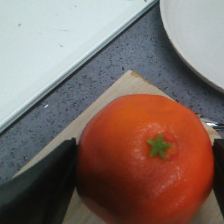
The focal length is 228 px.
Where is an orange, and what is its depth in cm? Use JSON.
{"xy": [145, 156], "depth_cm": 8.9}
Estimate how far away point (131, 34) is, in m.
0.216
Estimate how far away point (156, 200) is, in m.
0.085
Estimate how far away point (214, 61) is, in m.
0.203
